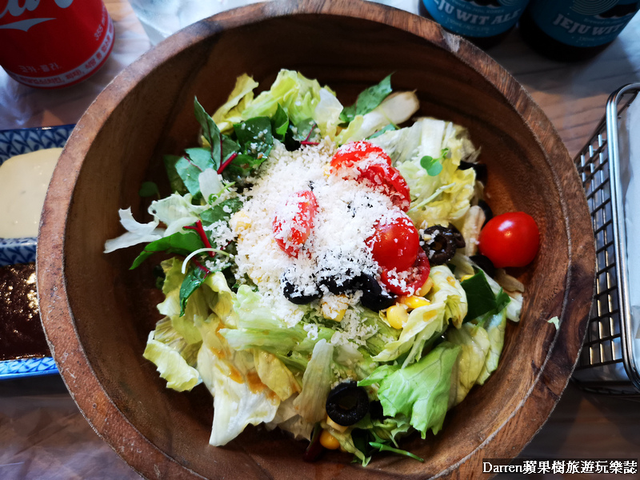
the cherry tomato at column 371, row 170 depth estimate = 258 millimeters
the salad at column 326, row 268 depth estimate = 242 millimeters
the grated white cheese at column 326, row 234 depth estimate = 248 millimeters
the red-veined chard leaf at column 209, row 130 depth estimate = 274 millimeters
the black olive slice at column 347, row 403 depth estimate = 250 millimeters
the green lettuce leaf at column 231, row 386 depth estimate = 252 millimeters
